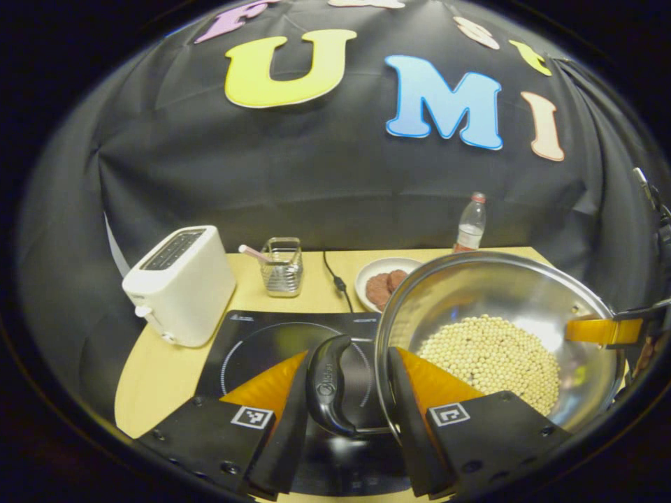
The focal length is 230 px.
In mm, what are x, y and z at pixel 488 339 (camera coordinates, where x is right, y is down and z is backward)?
(170, 111, -187)

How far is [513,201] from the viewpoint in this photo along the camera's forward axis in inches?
20.57

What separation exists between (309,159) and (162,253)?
399 mm

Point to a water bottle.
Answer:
[470, 223]

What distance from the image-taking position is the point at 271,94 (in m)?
0.385

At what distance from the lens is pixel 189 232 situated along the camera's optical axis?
0.409 meters

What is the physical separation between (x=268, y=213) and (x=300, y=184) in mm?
121

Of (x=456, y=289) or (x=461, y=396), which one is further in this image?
(x=456, y=289)

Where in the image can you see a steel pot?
[494,287]

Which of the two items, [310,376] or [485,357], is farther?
[485,357]

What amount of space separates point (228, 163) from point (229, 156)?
1.9 cm

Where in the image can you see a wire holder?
[281, 265]

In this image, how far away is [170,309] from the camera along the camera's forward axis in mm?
275

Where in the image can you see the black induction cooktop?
[263,342]

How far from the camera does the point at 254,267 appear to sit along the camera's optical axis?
0.573 metres

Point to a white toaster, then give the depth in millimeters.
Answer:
(179,283), 296 millimeters

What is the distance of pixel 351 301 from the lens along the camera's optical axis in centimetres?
46.1

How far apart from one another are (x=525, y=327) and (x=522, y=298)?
0.044 meters

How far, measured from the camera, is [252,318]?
0.338 meters

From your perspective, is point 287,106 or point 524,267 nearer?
point 524,267

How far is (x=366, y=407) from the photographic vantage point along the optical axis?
0.607 ft

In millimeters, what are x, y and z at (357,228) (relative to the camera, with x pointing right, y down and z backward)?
(59, -70, -599)
